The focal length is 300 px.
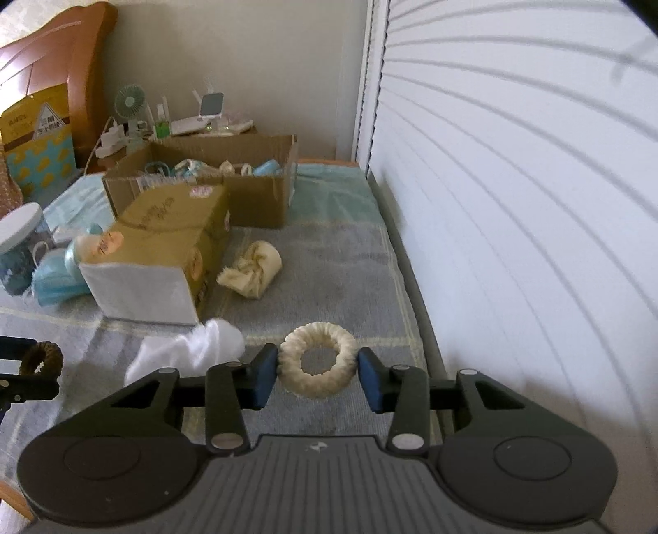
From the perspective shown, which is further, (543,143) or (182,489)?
(543,143)

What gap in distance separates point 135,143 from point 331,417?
905mm

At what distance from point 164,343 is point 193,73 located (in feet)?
3.296

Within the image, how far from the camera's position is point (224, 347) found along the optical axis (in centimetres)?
17.3

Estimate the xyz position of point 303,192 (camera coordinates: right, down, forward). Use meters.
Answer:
(-0.020, -0.117, 0.388)

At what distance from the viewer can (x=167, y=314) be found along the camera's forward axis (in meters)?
0.213

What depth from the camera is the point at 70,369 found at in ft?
0.579

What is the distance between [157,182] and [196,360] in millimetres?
218

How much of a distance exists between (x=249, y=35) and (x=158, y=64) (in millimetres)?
329

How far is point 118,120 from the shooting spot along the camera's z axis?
72.9cm

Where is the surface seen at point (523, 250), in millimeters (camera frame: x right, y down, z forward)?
(105, -16, 132)

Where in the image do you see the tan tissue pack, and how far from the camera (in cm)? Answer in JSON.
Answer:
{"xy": [161, 250], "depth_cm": 19.6}

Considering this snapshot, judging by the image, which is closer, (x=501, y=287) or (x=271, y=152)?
(x=501, y=287)

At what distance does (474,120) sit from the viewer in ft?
0.557

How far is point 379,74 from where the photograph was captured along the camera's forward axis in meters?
0.422

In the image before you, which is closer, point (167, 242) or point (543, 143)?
point (543, 143)

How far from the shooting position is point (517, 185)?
0.439 ft

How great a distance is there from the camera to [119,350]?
0.644ft
